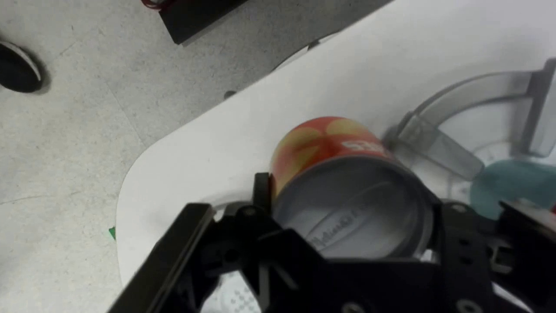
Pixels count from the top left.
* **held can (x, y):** (352, 189)
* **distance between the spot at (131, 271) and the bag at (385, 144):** No bag in view.
